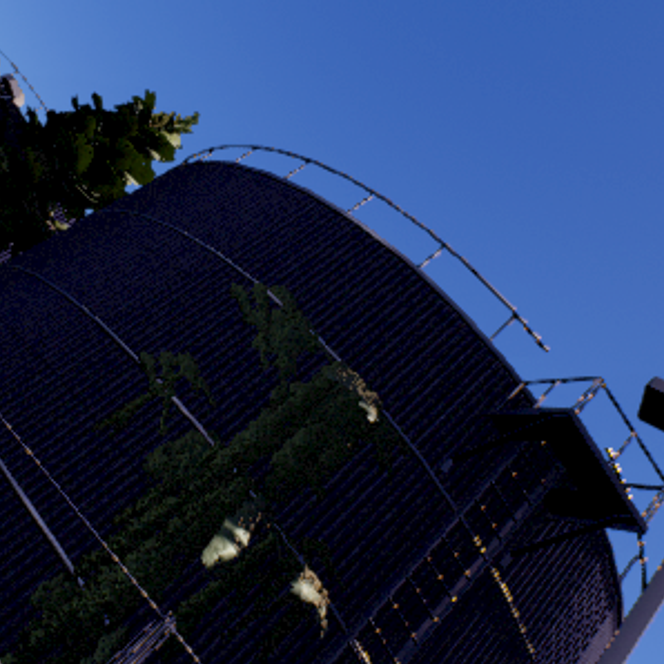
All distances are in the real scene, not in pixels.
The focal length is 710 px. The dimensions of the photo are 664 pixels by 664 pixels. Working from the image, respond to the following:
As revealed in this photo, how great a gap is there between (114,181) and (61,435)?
44.9 feet

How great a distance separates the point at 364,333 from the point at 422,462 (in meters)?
2.63

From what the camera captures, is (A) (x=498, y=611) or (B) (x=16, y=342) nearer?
(B) (x=16, y=342)

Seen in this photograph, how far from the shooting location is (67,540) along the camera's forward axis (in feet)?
38.4

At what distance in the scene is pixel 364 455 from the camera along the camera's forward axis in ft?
46.8

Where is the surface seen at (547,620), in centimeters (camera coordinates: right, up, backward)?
(389, -536, -1630)

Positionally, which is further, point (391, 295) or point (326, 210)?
point (326, 210)

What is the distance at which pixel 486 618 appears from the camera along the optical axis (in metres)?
15.1

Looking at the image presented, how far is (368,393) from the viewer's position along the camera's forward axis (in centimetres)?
1442

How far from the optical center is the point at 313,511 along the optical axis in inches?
531

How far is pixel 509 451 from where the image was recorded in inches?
625

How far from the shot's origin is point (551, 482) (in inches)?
624

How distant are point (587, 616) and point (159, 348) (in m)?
10.5

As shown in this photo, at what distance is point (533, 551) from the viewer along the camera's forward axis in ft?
52.4

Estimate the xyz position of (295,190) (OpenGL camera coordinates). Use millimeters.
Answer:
(-943, 3523, -17427)

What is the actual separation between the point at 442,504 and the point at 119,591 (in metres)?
6.24

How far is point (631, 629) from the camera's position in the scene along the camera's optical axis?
8988 mm

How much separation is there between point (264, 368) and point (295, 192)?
5247 millimetres

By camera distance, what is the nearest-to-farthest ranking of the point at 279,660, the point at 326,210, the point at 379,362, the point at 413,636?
1. the point at 279,660
2. the point at 413,636
3. the point at 379,362
4. the point at 326,210

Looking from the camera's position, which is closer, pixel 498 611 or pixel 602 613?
pixel 498 611

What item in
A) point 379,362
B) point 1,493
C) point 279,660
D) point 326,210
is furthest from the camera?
point 326,210

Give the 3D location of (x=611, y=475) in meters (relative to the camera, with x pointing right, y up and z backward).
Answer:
(4.64, -2.30, -14.38)

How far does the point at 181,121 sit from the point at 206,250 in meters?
12.0
